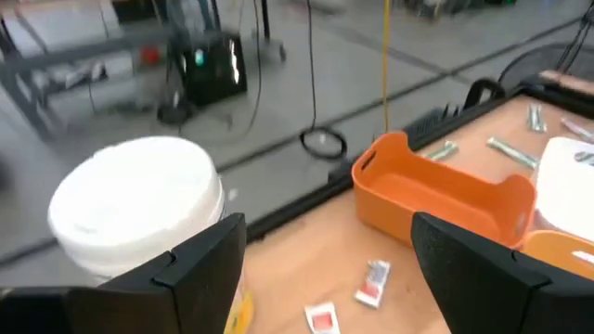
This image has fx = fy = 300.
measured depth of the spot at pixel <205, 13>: 93.5 inches
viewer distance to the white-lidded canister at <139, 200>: 7.4 inches
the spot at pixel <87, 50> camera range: 64.6 inches
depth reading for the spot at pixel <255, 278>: 14.2 inches
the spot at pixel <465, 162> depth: 20.4 inches
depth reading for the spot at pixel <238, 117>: 92.0 inches
